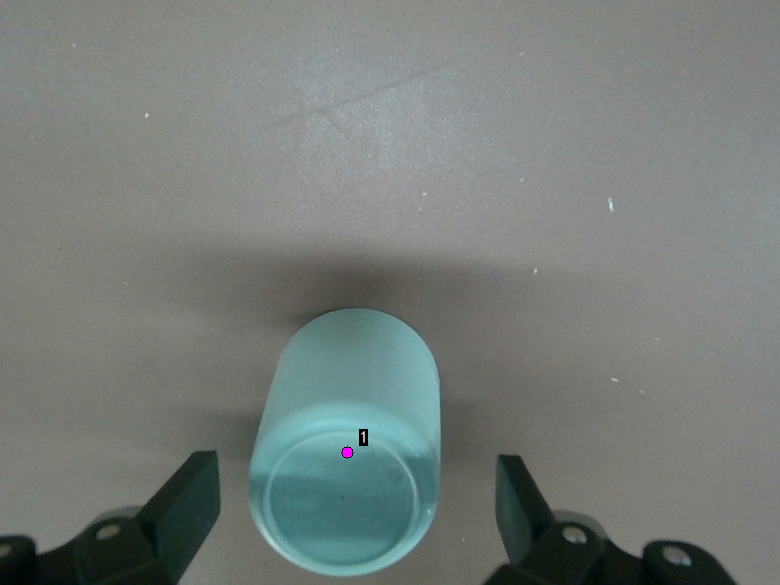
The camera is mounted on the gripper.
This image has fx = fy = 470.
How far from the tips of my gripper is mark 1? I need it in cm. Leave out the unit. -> 3.9
